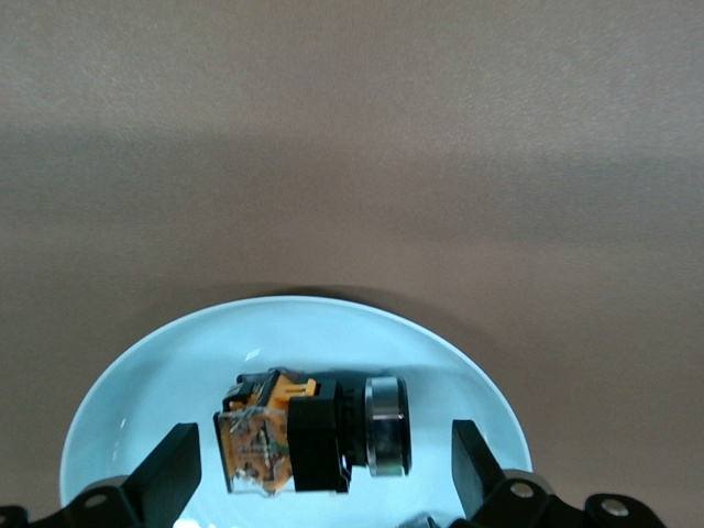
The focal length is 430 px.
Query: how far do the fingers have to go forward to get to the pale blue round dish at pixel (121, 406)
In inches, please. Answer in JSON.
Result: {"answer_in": 0.2}
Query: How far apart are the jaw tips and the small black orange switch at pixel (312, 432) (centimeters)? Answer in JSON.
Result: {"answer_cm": 2.1}
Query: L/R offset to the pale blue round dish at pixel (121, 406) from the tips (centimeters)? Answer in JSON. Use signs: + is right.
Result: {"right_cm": -8.4}
